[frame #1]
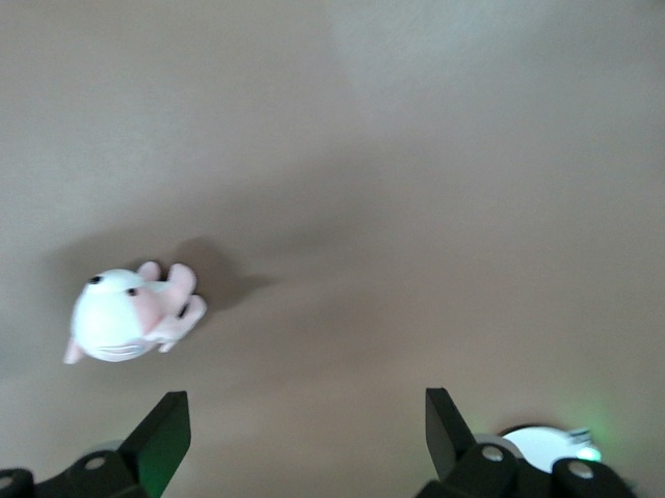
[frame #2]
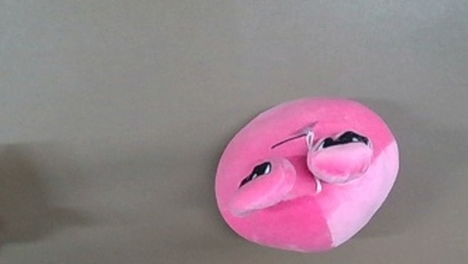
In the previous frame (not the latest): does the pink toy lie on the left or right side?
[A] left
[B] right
[A]
